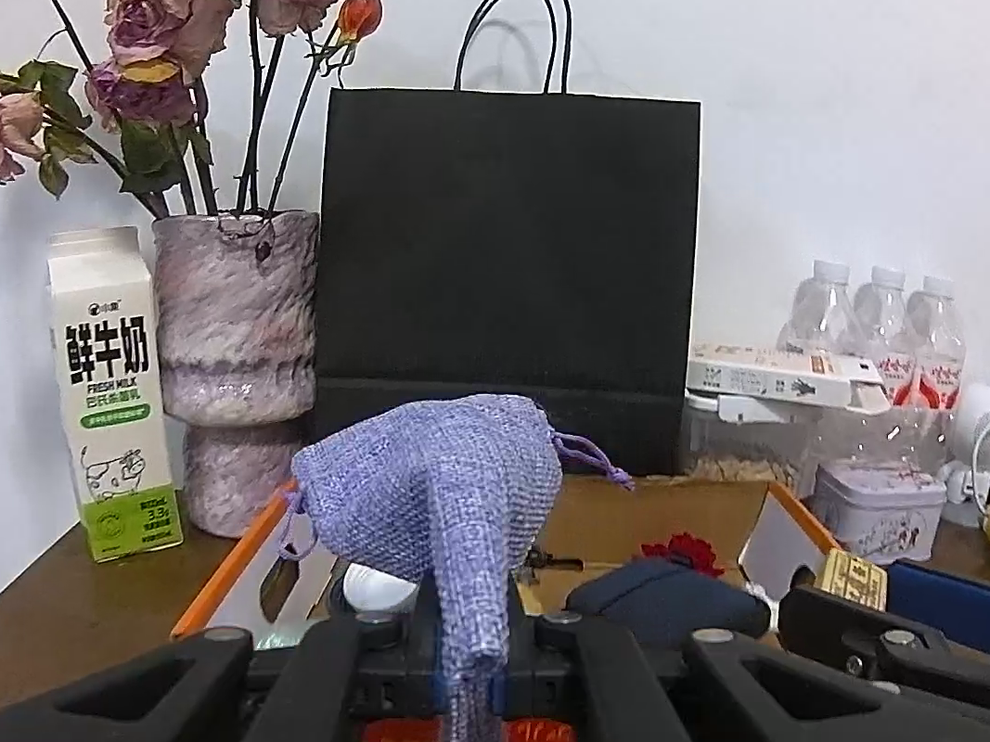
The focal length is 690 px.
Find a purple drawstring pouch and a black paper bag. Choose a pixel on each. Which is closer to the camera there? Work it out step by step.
Purple drawstring pouch: pixel (449, 490), depth ~ 14.0 cm
Black paper bag: pixel (510, 242), depth ~ 44.4 cm
Depths: 14.0 < 44.4
Answer: purple drawstring pouch
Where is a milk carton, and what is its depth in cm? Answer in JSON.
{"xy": [103, 330], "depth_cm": 41.6}
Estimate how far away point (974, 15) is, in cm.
46.5
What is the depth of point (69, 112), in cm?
40.6
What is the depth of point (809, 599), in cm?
15.9
